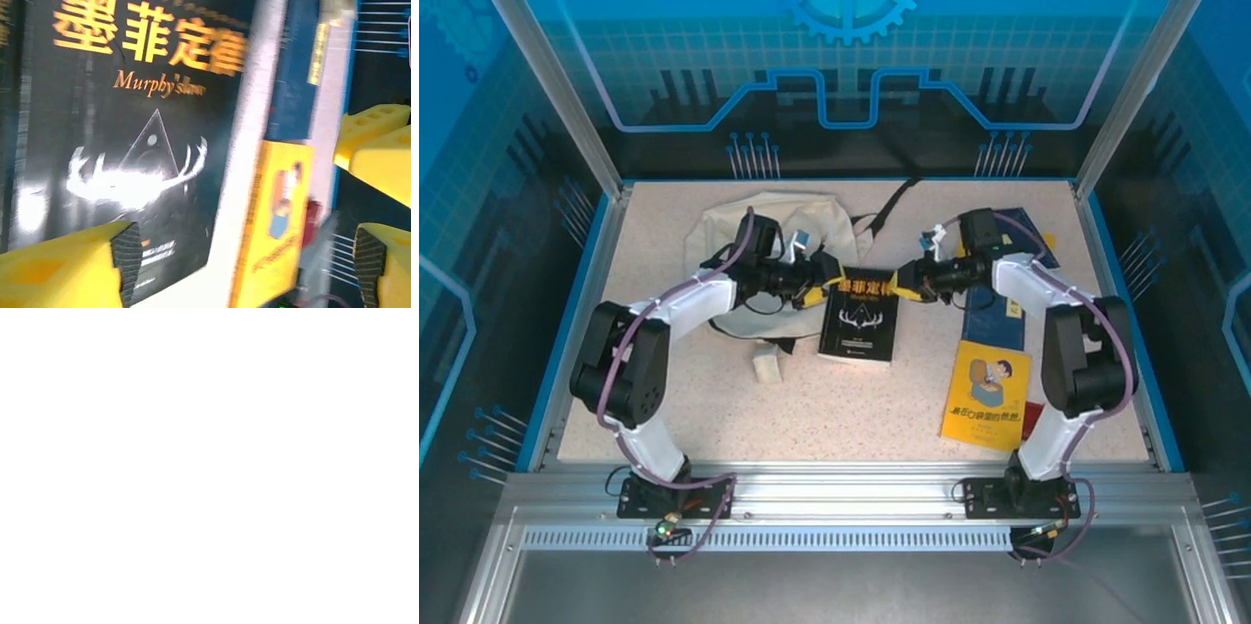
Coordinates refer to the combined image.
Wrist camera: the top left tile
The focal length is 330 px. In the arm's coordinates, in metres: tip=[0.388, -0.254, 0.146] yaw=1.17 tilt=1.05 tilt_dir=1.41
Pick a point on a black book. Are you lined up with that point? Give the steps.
Black book: pixel (124, 110)
Going straight down, the gripper lands at: (57, 168)
Offset right in the picture ≈ 0.034 m
Offset up in the picture ≈ 0.019 m
Picture right, in the arm's axes = (cos(yaw), sin(yaw)) = (cos(1.17), sin(1.17)) = (0.390, 0.921)
Picture up, in the arm's axes = (-sin(yaw), cos(yaw)) = (-0.921, 0.390)
Move = offset right · picture right + offset up · picture up = 0.034 · (0.390, 0.921) + 0.019 · (-0.921, 0.390) = (-0.004, 0.039) m
Target = tip + move = (0.388, -0.254) + (-0.004, 0.039) = (0.384, -0.215) m
Length of the move = √((-0.004)² + 0.039²) = 0.039 m
Lined up (within 0.02 m)? 0.039 ≥ 0.02, so no
